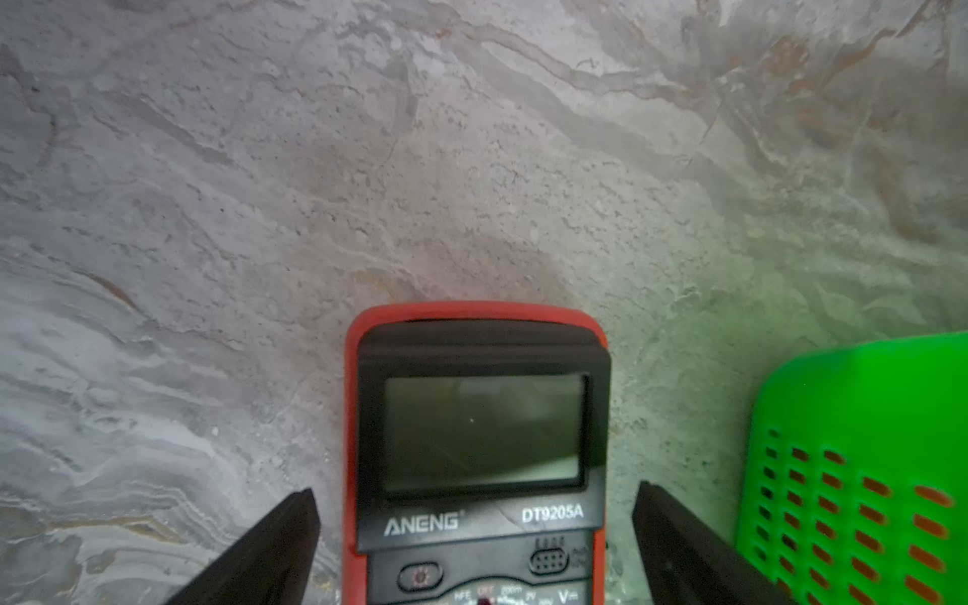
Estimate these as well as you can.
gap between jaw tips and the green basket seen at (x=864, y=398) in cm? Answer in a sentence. I'd put it at 12.4 cm.
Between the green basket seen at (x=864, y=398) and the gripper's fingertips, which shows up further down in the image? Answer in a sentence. In the image, the gripper's fingertips appear further down.
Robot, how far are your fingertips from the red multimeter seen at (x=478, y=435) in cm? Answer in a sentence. The gap is 1.6 cm.
